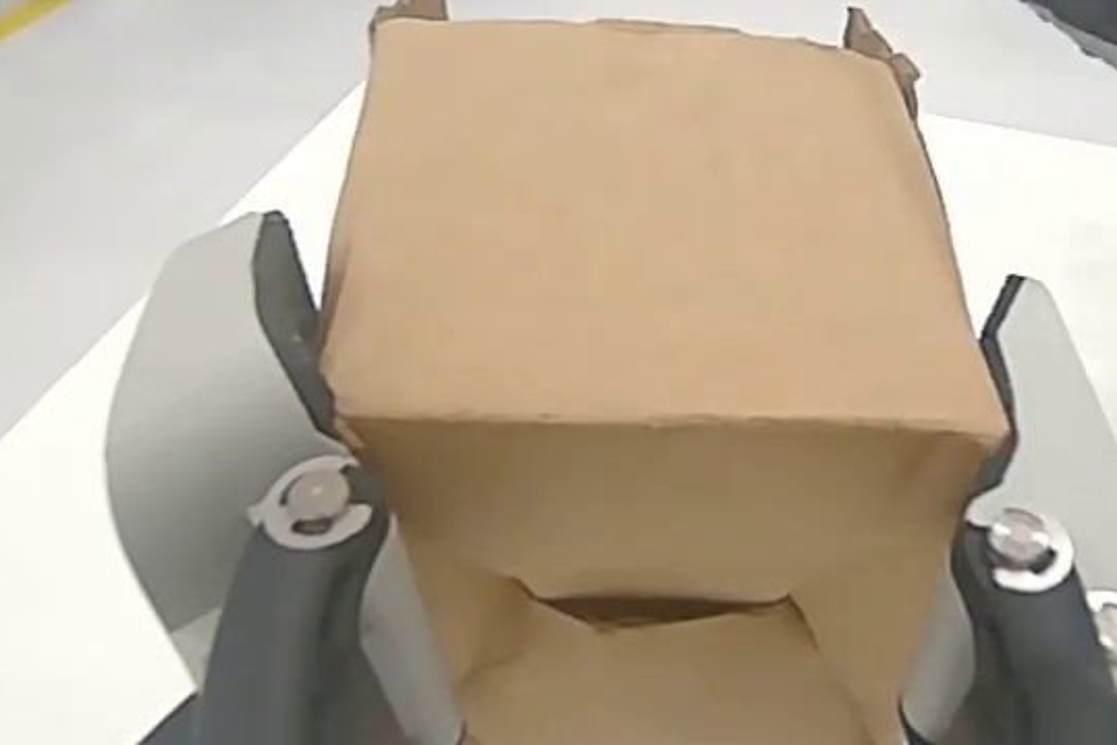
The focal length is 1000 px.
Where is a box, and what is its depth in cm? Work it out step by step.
Location: (659, 374)
Opposite edges: (322, 352), (1005, 425)
Span in the image = sqrt((1005 - 322)**2 + (425 - 352)**2) = 687 px
Physical span ~ 6.6 cm
Depth = focal length * physical span / span in the image = 1000 * 6.6 / 687 = 9.6 cm
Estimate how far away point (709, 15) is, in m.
2.372
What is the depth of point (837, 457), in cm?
9.5
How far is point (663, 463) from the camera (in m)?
0.095
